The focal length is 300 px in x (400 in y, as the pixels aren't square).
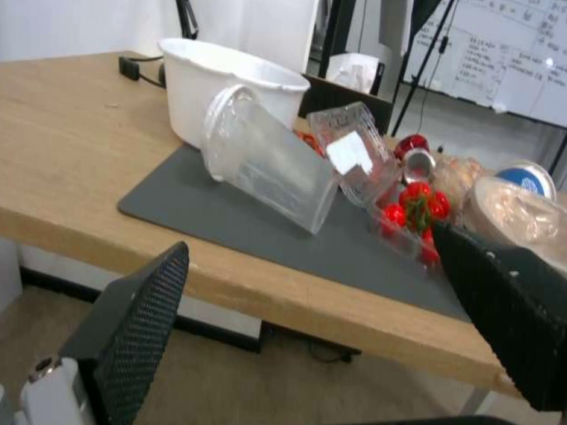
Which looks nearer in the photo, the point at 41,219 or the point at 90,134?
the point at 41,219

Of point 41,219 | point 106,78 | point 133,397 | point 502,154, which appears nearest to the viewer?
point 133,397

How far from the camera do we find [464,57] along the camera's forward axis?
230.4 centimetres

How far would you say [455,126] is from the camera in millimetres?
2737

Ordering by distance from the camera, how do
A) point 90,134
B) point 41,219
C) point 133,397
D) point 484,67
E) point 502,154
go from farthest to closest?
point 502,154 > point 484,67 > point 90,134 > point 41,219 > point 133,397

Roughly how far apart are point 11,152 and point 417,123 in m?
2.965

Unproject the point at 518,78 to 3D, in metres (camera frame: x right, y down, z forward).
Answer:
(1.878, -0.803, 2.337)

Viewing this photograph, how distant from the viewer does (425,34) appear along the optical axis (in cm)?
225.6

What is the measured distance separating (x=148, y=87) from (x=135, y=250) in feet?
1.426

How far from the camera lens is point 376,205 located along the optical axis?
330mm

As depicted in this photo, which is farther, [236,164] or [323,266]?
[236,164]

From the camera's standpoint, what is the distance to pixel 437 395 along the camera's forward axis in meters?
1.154

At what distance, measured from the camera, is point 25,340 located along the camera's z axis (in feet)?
3.027

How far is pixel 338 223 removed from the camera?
0.329 metres

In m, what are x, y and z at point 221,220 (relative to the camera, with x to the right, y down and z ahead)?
(-0.058, 0.006, 0.278)

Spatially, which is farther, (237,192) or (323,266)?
(237,192)

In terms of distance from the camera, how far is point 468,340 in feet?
0.768

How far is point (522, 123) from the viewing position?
268.3cm

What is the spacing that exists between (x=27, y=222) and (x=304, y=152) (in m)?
0.229

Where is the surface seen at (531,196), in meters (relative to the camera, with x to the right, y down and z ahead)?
(0.318, -0.016, 0.373)

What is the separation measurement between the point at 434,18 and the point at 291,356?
2177 mm

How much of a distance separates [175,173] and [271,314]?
0.174m

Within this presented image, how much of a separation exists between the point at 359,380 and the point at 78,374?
119.6 centimetres
